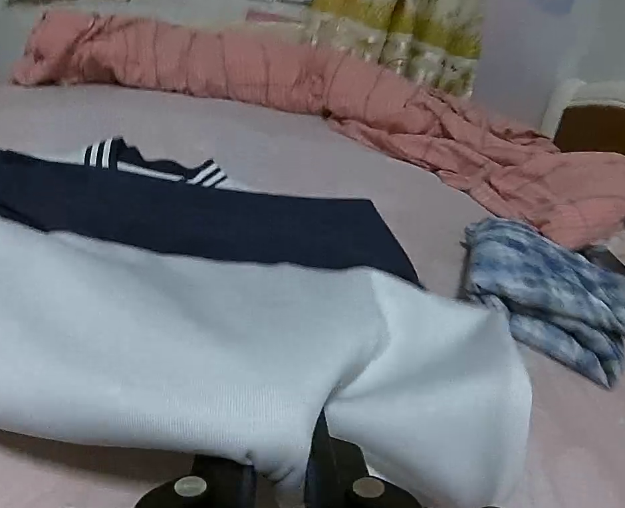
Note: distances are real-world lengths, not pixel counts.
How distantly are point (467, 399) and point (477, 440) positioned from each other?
0.013 m

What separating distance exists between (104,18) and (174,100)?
1.413ft

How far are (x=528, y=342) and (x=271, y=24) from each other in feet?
4.278

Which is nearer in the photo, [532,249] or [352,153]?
[532,249]

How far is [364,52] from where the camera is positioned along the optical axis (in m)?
1.195

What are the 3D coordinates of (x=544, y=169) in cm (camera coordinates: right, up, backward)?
(47.1, 18.1, -72.3)

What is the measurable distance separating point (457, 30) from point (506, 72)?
29.9 centimetres

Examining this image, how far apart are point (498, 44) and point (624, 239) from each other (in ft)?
3.518

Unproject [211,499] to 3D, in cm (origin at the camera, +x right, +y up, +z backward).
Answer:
(-2.0, -4.9, -7.0)

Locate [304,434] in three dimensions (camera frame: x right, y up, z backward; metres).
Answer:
(-0.002, -0.043, -0.092)

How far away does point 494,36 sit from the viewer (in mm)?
1266

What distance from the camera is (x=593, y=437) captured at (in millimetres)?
232

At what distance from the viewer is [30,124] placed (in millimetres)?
569

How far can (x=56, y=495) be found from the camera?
112 millimetres

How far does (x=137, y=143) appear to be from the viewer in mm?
561

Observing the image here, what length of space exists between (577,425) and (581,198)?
54.9cm

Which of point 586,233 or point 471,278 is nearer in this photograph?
point 471,278

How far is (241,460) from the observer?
8.7 cm

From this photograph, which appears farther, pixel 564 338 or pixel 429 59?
pixel 429 59

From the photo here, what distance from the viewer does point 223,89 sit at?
1.023 metres

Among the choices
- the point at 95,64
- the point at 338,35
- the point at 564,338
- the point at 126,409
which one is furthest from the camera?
the point at 338,35

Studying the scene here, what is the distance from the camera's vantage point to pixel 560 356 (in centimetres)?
30.9

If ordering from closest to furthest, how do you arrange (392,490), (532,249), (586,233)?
(392,490) → (532,249) → (586,233)
